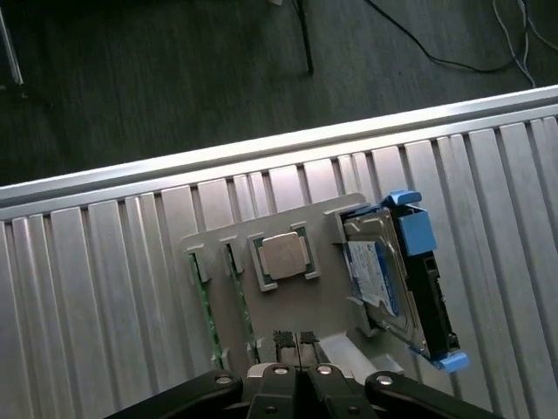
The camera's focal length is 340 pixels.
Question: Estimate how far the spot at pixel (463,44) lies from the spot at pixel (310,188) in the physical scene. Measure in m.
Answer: 1.36 m.

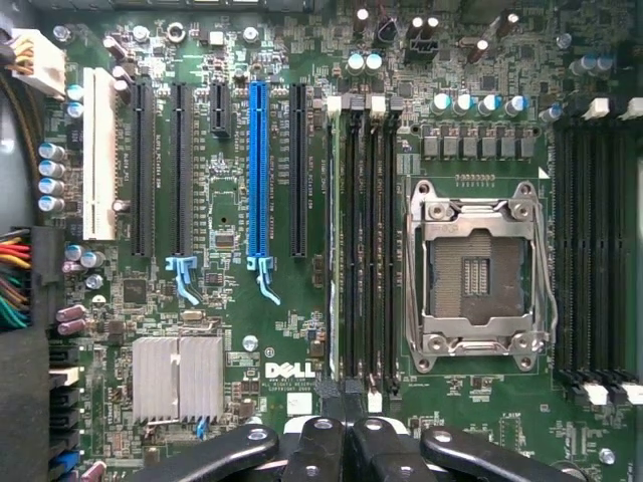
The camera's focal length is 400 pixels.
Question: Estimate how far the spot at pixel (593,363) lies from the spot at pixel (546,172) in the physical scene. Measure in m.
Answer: 0.11 m.

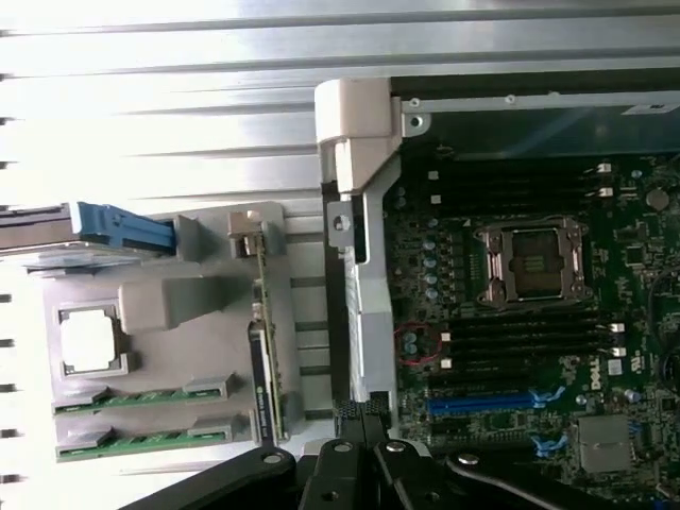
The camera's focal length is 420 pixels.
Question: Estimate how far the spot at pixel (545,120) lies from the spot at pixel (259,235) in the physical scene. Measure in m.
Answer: 0.20 m.

